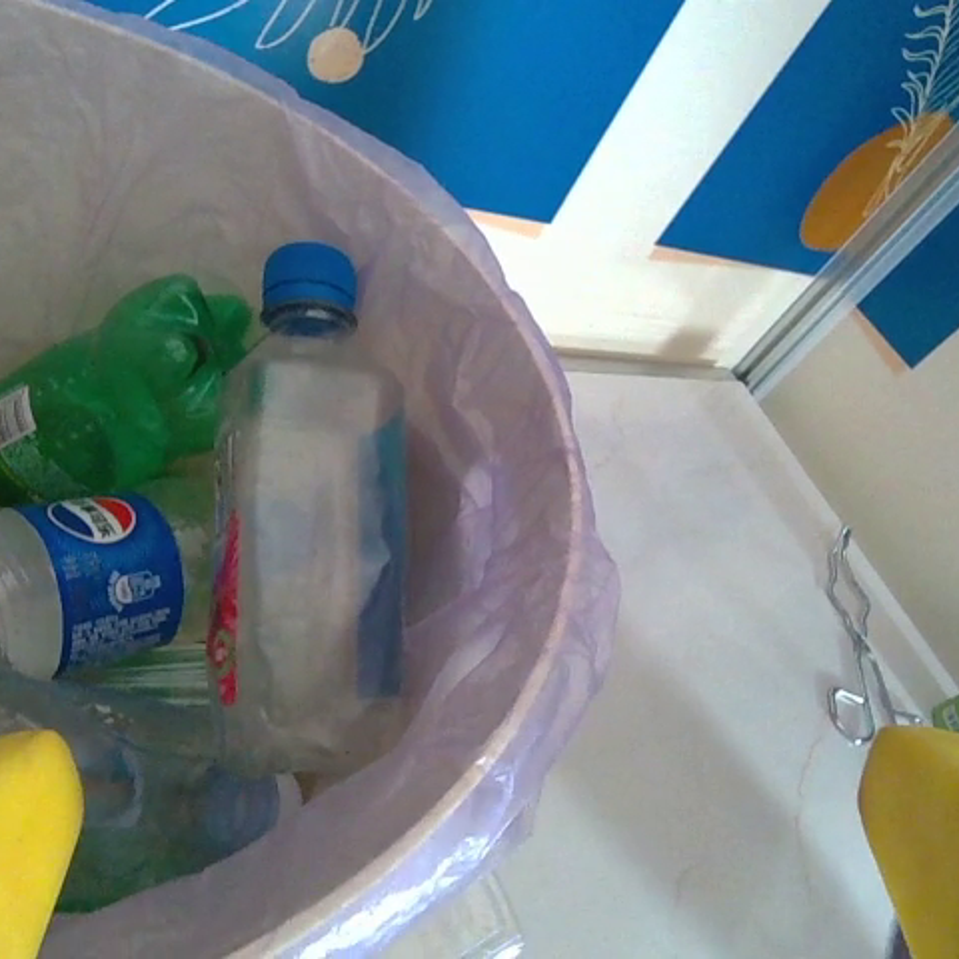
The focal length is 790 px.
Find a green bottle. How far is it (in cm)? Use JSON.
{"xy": [118, 400], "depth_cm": 26.5}
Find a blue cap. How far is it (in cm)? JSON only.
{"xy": [304, 270], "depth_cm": 24.9}
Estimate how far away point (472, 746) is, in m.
0.149
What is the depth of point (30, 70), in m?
0.230
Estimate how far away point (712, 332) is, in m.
0.886
